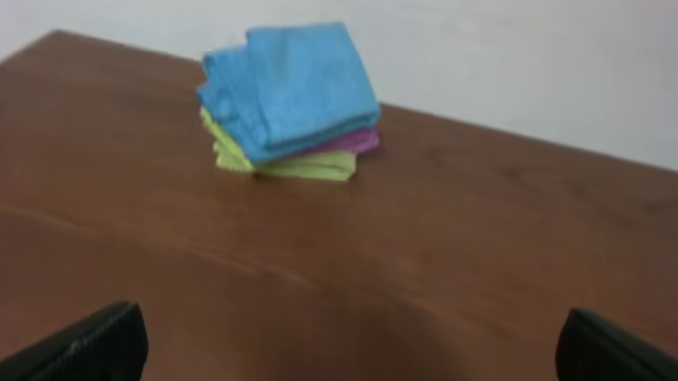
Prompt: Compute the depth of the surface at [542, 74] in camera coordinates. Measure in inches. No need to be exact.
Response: 26 inches

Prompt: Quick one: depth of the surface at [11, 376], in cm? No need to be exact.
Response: 6 centimetres

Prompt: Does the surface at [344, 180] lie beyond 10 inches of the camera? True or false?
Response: true

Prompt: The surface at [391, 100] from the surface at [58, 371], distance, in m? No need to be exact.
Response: 0.68 metres

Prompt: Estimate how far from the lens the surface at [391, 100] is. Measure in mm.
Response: 720 millimetres

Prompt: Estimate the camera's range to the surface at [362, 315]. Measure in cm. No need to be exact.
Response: 42 centimetres

